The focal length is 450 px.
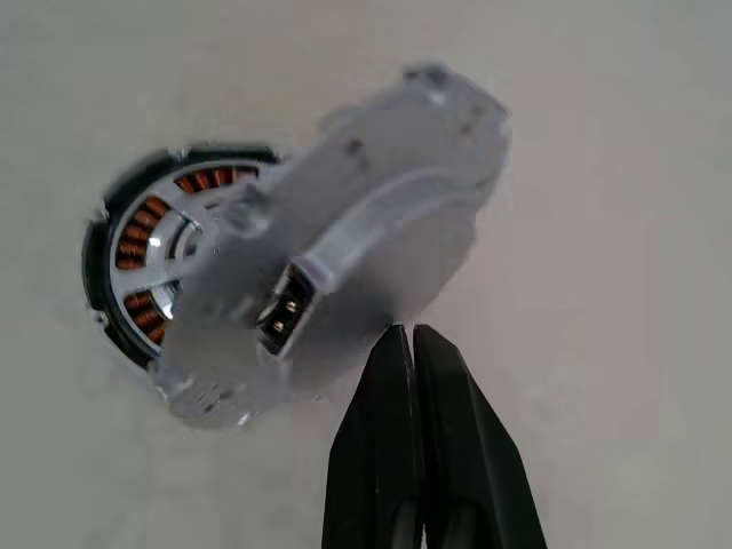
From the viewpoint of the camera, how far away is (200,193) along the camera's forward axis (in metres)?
0.162

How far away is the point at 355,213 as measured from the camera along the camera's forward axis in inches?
2.89

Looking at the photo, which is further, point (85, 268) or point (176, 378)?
point (85, 268)

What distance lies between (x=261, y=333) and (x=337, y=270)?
0.019 m

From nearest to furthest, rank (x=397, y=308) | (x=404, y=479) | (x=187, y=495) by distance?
(x=404, y=479), (x=397, y=308), (x=187, y=495)

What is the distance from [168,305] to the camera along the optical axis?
0.483 feet

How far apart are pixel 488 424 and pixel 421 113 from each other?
2.03 inches

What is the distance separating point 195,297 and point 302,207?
2.2cm

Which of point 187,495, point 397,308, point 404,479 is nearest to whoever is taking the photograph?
point 404,479

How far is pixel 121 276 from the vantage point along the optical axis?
0.472 feet

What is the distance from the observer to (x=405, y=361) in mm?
79

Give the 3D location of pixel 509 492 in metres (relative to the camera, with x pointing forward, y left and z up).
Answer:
(0.061, -0.021, -0.030)

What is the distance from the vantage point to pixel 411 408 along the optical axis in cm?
7.0

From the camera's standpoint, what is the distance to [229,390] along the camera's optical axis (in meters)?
0.087

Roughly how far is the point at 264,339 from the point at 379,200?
32 mm

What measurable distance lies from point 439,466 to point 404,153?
49 mm

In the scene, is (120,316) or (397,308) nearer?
(397,308)

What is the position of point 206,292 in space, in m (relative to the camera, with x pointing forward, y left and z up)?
(0.069, 0.023, -0.003)

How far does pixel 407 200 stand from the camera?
0.076 metres

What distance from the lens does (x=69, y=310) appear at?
0.486ft

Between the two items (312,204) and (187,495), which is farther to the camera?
(187,495)

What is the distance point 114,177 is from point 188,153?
0.035 m

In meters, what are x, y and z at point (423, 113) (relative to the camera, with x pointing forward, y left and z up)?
(0.075, -0.011, 0.027)
